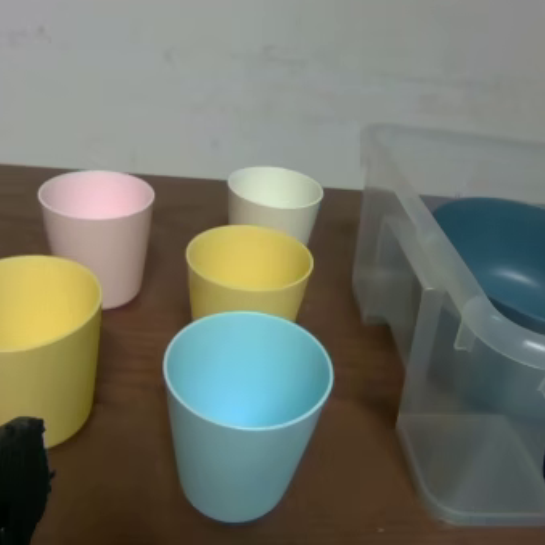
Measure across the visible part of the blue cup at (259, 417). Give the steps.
Physical size ~ 6.1 cm
Endpoints: (171, 417), (317, 417)
Size in pixels = 317 - 171 = 146 px
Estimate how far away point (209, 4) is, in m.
0.511
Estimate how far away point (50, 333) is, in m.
0.303
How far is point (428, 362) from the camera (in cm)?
26.9
